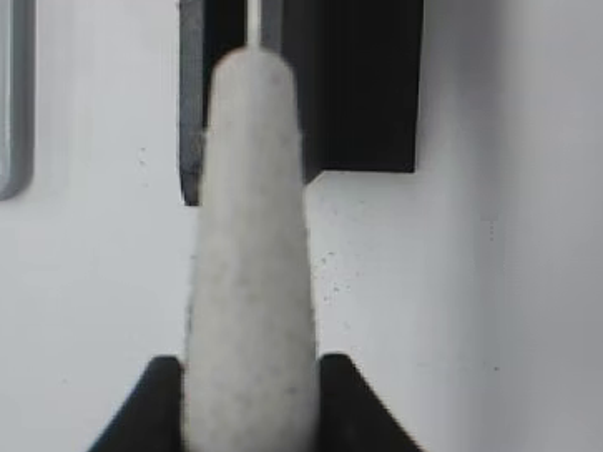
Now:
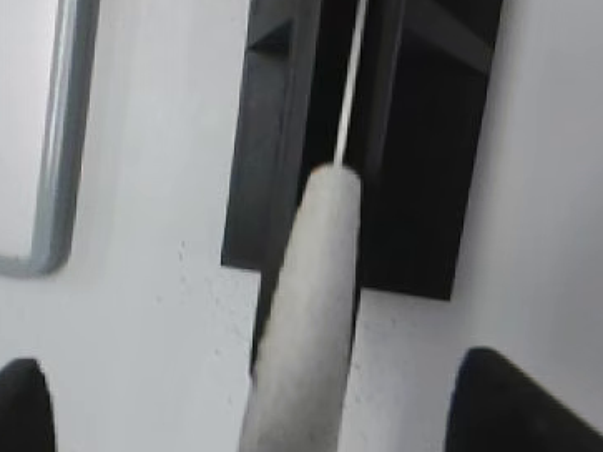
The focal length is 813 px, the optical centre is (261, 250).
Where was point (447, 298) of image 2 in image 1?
[412, 170]
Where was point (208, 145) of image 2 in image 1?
[157, 43]
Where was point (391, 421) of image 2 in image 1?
[370, 306]
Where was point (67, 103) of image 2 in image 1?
[12, 15]
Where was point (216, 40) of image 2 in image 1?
out of view
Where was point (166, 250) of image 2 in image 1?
[128, 156]
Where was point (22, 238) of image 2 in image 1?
out of view
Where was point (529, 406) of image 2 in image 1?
on the gripper
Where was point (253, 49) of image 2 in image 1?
out of view
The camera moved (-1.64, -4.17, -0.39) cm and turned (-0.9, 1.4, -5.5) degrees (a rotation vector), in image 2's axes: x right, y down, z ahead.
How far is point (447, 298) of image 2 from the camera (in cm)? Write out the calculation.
Match in image 1: (412, 170)
Lens distortion: small
Without the rotation = (412, 170) rotated by (0.9, -1.4, 5.5) degrees = (399, 171)
Disparity in y = 171 - 298 = -127 px
Pixels from centre = 171 - 250 = -79 px
Depth = (focal length * move down - pixels from centre * move ahead) / disparity = (813 * (-4.17) - (-79) * (-0.39)) / (-127) = (-3390.21 - 30.81) / (-127) = -3421.02 / (-127) = 26.9 cm
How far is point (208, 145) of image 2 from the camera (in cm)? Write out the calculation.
Match in image 1: (157, 43)
Lens distortion: small
Without the rotation = (157, 43) rotated by (0.9, -1.4, 5.5) degrees = (157, 19)
Disparity in y = 19 - 145 = -126 px
Pixels from centre = 19 - 250 = -231 px
Depth = (focal length * move down - pixels from centre * move ahead) / disparity = (813 * (-4.17) - (-231) * (-0.39)) / (-126) = (-3390.21 - 90.09) / (-126) = -3480.3 / (-126) = 27.6 cm
